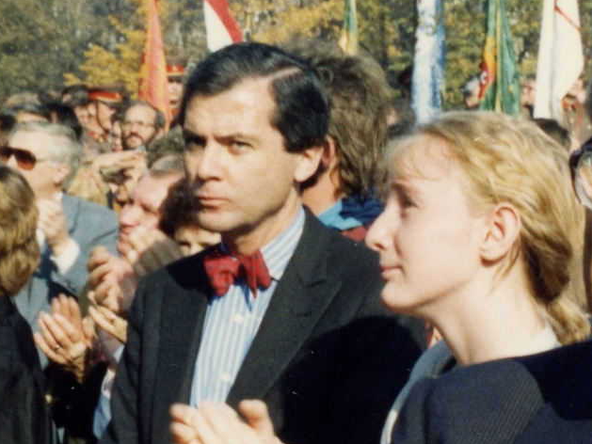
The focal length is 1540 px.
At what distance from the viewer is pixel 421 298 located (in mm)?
2829

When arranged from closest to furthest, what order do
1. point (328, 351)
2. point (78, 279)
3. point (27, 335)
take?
point (328, 351) → point (27, 335) → point (78, 279)

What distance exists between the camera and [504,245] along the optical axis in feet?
9.43

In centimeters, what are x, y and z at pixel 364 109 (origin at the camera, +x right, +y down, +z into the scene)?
(21, -35, 479)

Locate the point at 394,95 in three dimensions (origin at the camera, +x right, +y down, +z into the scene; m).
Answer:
(0.37, -0.48, 5.81)

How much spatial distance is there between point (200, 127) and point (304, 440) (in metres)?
0.91

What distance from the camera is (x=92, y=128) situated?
13.5 meters

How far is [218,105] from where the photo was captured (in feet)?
12.5

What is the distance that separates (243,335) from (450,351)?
2.14 feet

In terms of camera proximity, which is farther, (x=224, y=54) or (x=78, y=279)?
(x=78, y=279)

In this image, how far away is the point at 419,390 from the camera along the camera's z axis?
6.09 ft

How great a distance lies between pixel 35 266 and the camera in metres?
4.81

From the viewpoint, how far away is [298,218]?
12.2ft

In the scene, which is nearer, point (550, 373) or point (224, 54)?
point (550, 373)

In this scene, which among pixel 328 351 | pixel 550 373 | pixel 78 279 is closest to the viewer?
pixel 550 373

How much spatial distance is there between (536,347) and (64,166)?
443 cm

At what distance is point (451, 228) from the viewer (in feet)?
9.40

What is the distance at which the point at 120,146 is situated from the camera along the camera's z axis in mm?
11614

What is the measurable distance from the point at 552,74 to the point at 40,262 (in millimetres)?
4847

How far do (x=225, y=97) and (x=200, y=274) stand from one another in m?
0.47

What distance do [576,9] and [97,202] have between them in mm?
4088

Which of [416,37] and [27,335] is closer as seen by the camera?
[27,335]

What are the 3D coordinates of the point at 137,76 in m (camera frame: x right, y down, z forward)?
(-4.78, -4.41, 46.92)
